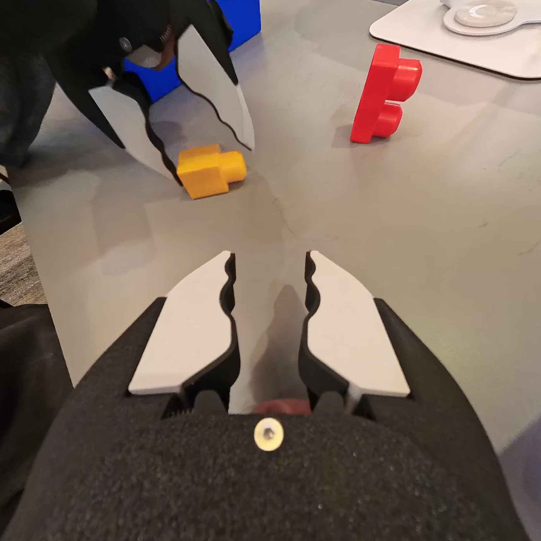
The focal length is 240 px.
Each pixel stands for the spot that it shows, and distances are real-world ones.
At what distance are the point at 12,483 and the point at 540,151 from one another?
488 millimetres

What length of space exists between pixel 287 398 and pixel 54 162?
394 mm

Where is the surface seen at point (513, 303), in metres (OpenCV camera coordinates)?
(0.155, 0.021, 0.150)

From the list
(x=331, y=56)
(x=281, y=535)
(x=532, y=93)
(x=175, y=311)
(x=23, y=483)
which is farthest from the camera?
(x=331, y=56)

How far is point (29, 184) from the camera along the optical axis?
290 mm

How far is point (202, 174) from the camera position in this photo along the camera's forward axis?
0.211 meters

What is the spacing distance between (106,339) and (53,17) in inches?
7.12

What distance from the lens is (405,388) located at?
2.44 inches

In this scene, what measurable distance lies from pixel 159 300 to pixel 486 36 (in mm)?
445

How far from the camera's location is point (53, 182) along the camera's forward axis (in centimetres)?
28.4

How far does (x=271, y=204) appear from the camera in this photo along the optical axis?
0.714ft

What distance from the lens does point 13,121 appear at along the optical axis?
0.760 feet

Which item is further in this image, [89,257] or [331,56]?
[331,56]

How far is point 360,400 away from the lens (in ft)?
0.202

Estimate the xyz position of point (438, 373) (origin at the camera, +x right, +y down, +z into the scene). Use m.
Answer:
(0.047, 0.029, 0.066)

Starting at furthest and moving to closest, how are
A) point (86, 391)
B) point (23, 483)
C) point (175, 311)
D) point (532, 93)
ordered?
point (532, 93) → point (23, 483) → point (175, 311) → point (86, 391)

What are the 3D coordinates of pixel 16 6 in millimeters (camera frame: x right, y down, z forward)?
(-76, -79, 71)

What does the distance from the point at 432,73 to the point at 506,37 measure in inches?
3.73

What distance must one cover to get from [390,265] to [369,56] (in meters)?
0.299

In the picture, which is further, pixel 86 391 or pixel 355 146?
pixel 355 146

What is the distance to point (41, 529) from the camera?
0.040 meters

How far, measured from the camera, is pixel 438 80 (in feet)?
0.848
